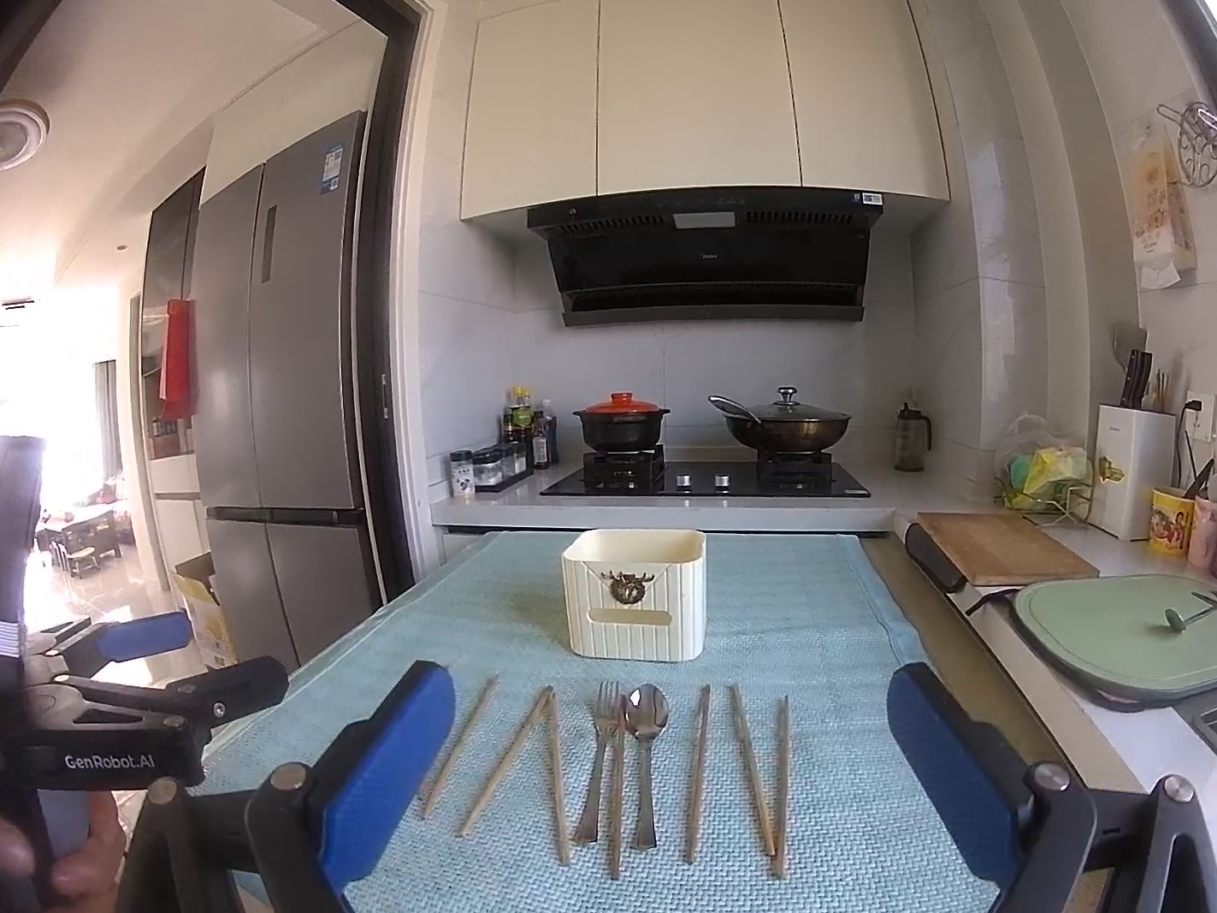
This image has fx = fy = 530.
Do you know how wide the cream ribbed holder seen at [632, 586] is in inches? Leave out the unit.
6.4
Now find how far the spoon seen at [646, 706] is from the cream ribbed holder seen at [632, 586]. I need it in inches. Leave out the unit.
5.6
